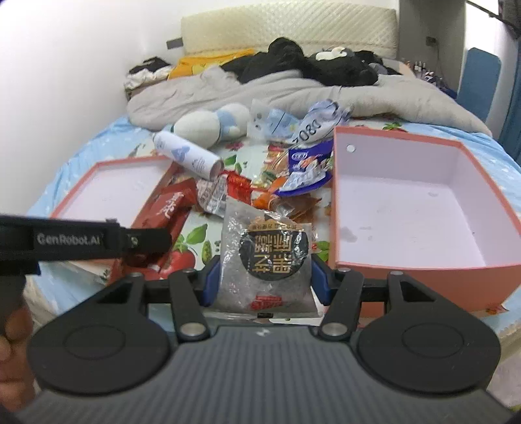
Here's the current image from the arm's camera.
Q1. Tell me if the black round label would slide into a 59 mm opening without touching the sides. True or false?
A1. true

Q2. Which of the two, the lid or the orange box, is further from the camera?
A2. lid

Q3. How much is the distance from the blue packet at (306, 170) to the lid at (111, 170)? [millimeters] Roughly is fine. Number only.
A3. 600

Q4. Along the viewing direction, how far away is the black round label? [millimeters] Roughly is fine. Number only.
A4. 128

